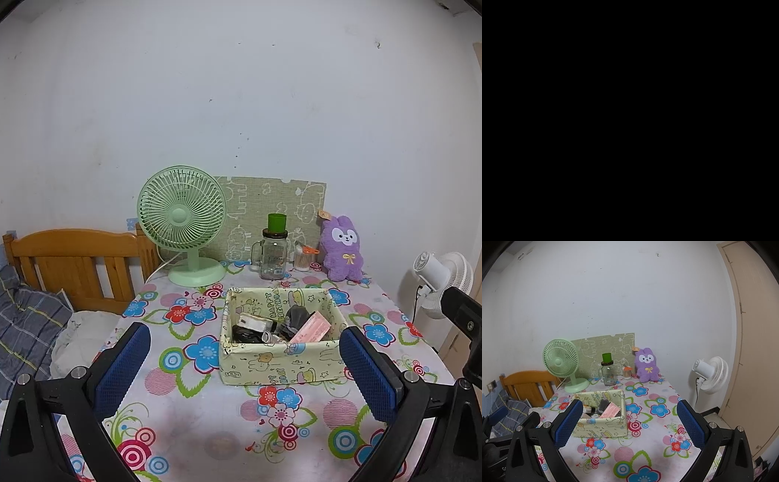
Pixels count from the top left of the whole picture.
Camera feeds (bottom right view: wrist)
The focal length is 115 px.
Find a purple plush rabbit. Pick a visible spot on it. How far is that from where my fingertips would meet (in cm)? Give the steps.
Where the fingertips would meet: pixel (630, 399), depth ~ 12.9 cm
Purple plush rabbit: pixel (647, 365), depth ~ 67.1 cm
Forward = object depth - fingertip depth = 67.1 - 12.9 = 54.2 cm
Right of the fingertips ~ 10.4 cm
Down from the fingertips ~ -5.0 cm
Total distance = sqrt(forward**2 + right**2 + down**2) = sqrt(54.2**2 + 10.4**2 + (-5.0)**2) = 55.4 cm
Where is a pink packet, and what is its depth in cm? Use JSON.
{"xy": [610, 411], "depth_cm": 36.1}
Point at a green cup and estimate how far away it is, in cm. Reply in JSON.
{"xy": [607, 357], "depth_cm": 62.5}
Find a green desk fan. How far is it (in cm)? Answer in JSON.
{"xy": [562, 361], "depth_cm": 50.3}
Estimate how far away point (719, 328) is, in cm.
75.8
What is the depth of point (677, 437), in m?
0.296
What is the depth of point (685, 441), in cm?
27.4
